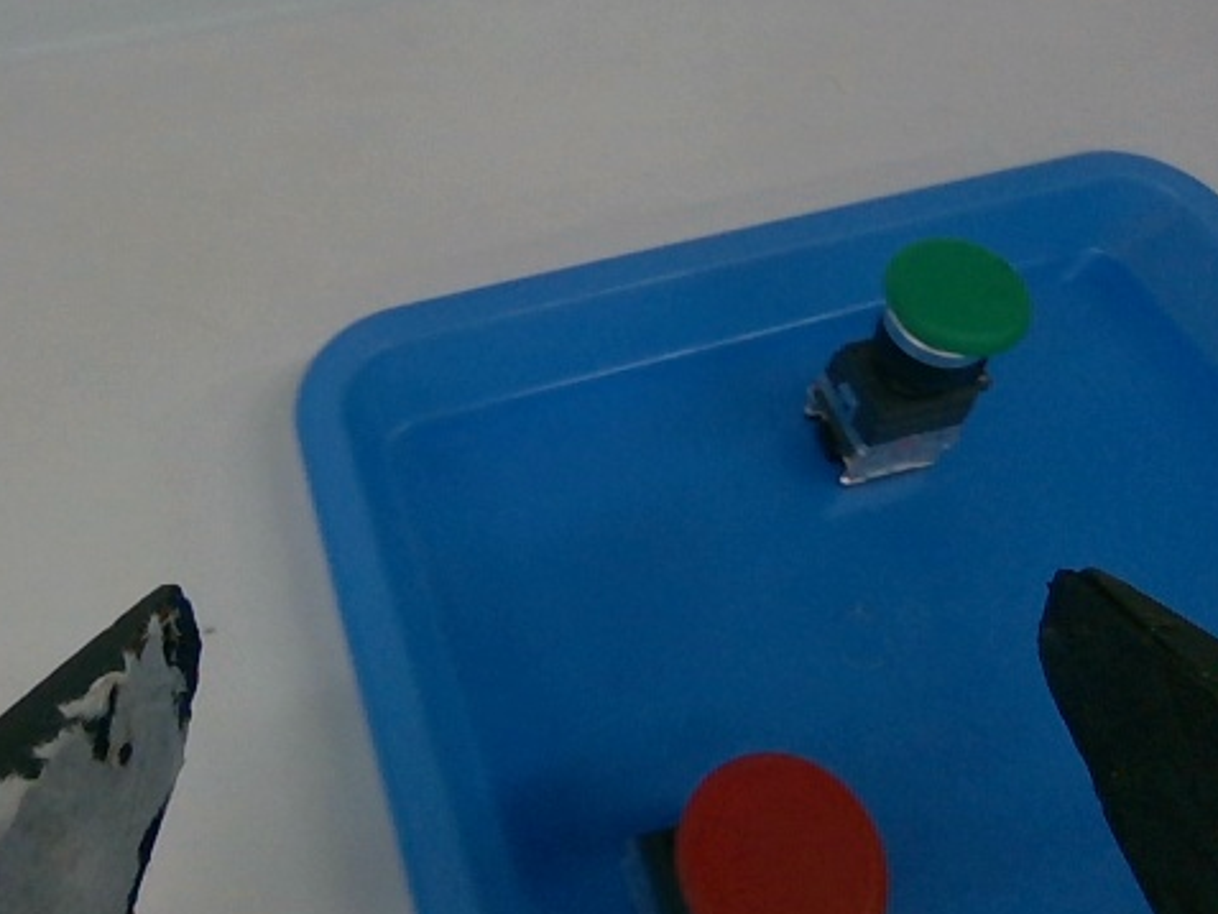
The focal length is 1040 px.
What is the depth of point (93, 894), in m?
0.08
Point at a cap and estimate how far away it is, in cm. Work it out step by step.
Pixel: (785, 861)
Edge pixels: (675, 862), (887, 862)
Span in the image = 887 − 675 = 212 px
Physical span ≈ 3.9 cm
Distance from the camera = focal length × physical span ÷ span in the image = 1040 × 3.9 ÷ 212 = 19.1 cm
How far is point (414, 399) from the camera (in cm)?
31.9
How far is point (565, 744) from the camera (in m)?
0.27
